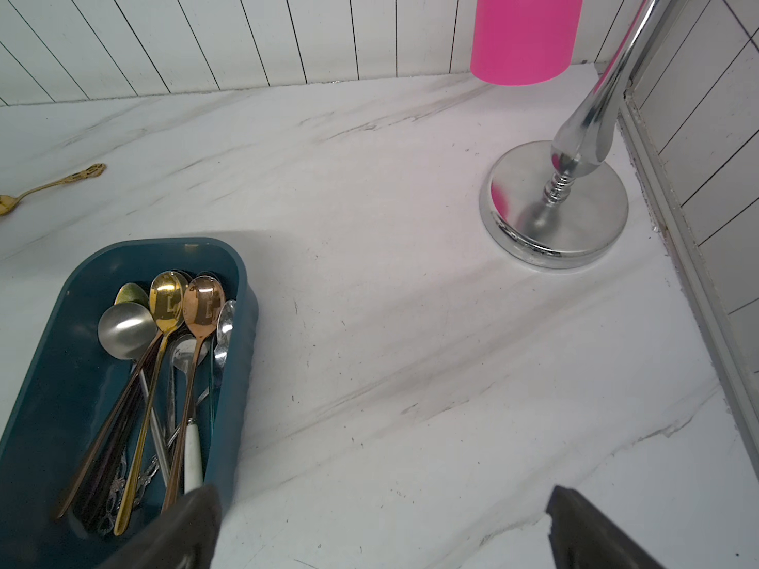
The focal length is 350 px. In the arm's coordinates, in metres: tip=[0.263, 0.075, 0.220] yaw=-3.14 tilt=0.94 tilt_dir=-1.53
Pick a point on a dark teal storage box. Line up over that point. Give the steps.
Dark teal storage box: pixel (29, 549)
Spot straight below the gripper: (395, 505)
Error right in the image ≈ -0.262 m
Error up in the image ≈ -0.030 m
Image right, in the arm's axes = (cos(yaw), sin(yaw)) = (cos(-3.14), sin(-3.14)) = (-1.000, -0.002)
Image up, in the arm's axes = (-sin(yaw), cos(yaw)) = (0.002, -1.000)
Move = error right · image right + error up · image up = -0.262 · (-1.000, -0.002) + (-0.030) · (0.002, -1.000) = (0.262, 0.031) m
Goal = tip + move = (0.263, 0.075) + (0.262, 0.031) = (0.525, 0.106) m
Distance to move = √(0.262² + 0.031²) = 0.264 m
Already lined up (within 0.02 m)? 0.264 ≥ 0.02, so no
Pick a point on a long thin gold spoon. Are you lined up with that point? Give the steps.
Long thin gold spoon: pixel (167, 293)
Spot straight below the gripper: (395, 505)
Error right in the image ≈ -0.216 m
Error up in the image ≈ 0.165 m
Image right, in the arm's axes = (cos(yaw), sin(yaw)) = (cos(-3.14), sin(-3.14)) = (-1.000, -0.002)
Image up, in the arm's axes = (-sin(yaw), cos(yaw)) = (0.002, -1.000)
Move = error right · image right + error up · image up = -0.216 · (-1.000, -0.002) + 0.165 · (0.002, -1.000) = (0.216, -0.165) m
Goal = tip + move = (0.263, 0.075) + (0.216, -0.165) = (0.479, -0.090) m
Distance to move = √(0.216² + (-0.165)²) = 0.272 m
Lined up (within 0.02 m)? 0.272 ≥ 0.02, so no
